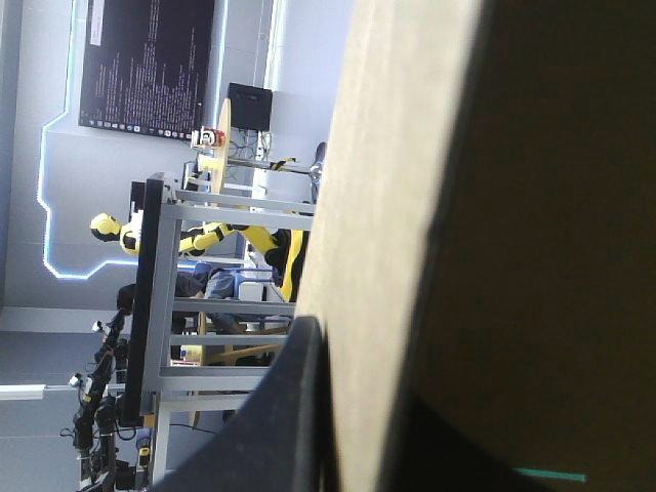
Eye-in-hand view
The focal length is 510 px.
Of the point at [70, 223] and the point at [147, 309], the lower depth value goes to the point at [147, 309].
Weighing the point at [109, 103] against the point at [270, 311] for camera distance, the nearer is the point at [270, 311].
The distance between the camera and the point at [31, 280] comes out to 4.94 meters.
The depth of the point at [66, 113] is 4.78 meters.
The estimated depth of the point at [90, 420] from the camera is 1.80 meters.
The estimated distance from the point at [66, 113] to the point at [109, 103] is 0.39 meters.
